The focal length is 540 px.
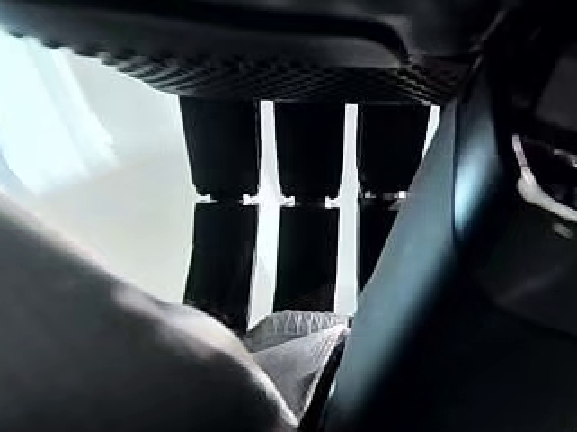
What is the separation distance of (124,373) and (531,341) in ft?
0.207

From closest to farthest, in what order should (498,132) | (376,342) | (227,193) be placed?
(498,132) < (376,342) < (227,193)

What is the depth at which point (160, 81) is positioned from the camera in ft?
0.367

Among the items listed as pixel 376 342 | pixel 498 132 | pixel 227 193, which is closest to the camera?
pixel 498 132

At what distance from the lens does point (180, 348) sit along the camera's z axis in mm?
97

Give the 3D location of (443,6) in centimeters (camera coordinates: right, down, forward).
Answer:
(2.1, -2.8, 7.0)

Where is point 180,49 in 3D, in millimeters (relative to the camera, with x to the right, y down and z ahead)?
(-16, -26, 88)

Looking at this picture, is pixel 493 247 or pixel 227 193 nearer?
pixel 493 247

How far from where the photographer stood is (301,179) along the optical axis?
6.12 inches

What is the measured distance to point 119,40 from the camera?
0.273 ft

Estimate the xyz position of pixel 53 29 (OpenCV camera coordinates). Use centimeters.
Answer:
(-3.2, -2.6, 8.2)

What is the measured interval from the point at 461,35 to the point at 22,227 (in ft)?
0.240

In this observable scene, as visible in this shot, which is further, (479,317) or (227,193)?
(227,193)

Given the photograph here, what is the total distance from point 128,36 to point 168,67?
0.79 inches

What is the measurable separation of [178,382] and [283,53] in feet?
0.182

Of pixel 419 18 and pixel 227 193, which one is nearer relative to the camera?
pixel 419 18

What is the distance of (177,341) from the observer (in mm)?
97

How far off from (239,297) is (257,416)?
0.060 meters

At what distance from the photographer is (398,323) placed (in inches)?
3.48

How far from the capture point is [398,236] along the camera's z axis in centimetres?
9.0

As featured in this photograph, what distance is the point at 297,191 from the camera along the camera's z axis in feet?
0.514

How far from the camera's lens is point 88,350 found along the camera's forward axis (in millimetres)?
90
